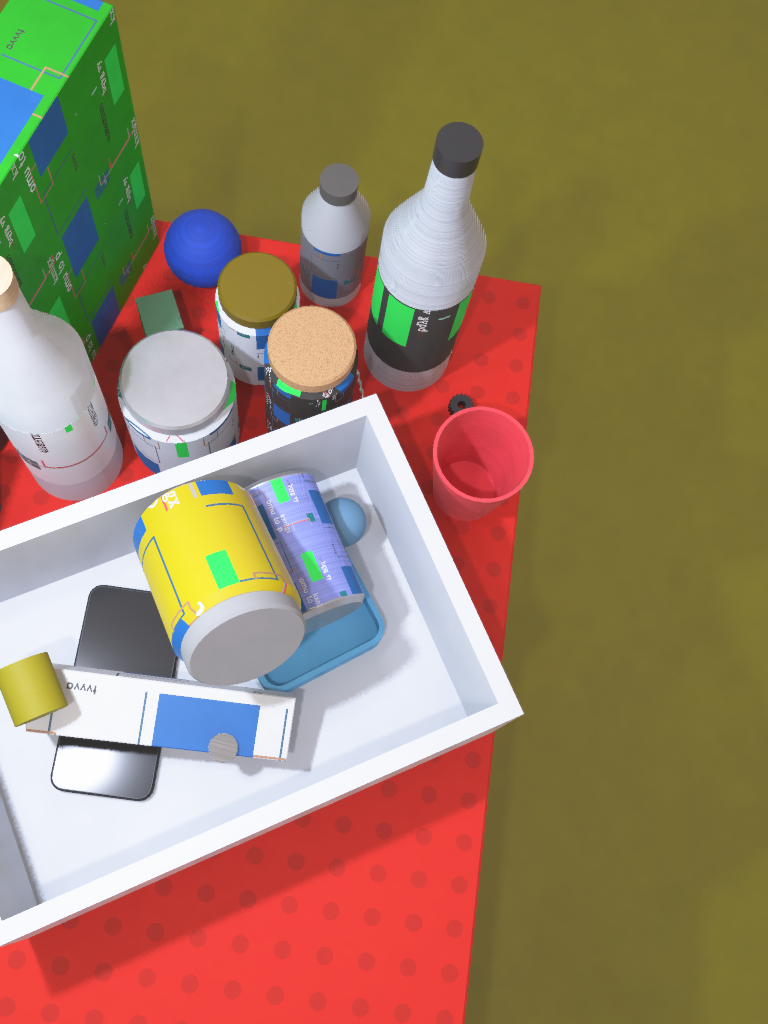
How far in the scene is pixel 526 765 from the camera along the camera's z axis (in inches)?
60.00

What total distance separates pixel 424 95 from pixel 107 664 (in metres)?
1.31

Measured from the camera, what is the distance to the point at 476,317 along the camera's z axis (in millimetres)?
990

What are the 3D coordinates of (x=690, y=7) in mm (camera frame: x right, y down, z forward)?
(545, -897, 1951)

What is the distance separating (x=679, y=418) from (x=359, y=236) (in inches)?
37.63

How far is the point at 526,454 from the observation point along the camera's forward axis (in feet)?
2.84

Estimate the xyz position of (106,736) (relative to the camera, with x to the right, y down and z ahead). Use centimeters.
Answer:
(-20.0, 16.2, 79.0)

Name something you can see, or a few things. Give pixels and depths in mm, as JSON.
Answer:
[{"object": "gear", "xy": [459, 401], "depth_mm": 953}]

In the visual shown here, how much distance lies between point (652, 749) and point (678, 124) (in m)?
1.05

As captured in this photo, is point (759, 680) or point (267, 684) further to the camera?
point (759, 680)

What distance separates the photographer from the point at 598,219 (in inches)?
70.90

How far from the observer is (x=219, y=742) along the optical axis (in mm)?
801

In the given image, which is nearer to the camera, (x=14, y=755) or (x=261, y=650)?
(x=261, y=650)

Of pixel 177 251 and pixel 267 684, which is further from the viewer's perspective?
pixel 177 251

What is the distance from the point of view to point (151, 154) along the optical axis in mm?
1760

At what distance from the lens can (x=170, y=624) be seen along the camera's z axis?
70.9 centimetres

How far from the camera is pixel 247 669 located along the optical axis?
28.93 inches

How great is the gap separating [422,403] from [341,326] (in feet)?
0.55
